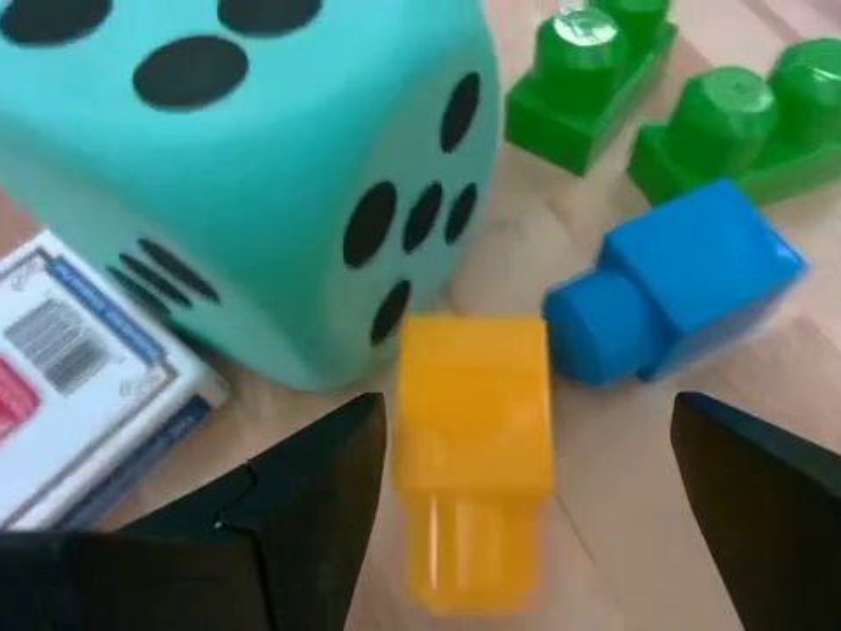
> Compared with the cyan die seen at [247, 167], does the blue brick seen at [677, 279] need the focus ring turned more toward infinity?
yes
> Someone behind the camera has a finger on the yellow brick seen at [470, 421]. Should I tell them to slide it right or left to reach the blue brick seen at [677, 279]?
right
> If a robot cleared objects in order of distance from the camera, farthest first, would the cyan die seen at [247, 167] be cleared before the card pack seen at [35, 395]?
no
> As a shutter curtain closes across the frame starting from the left, which is hidden last, the blue brick seen at [677, 279] or the yellow brick seen at [470, 421]?
the blue brick
> Which is nearer to bumping into the bottom border of the picture: the card pack seen at [35, 395] or the blue brick seen at [677, 279]?
the card pack
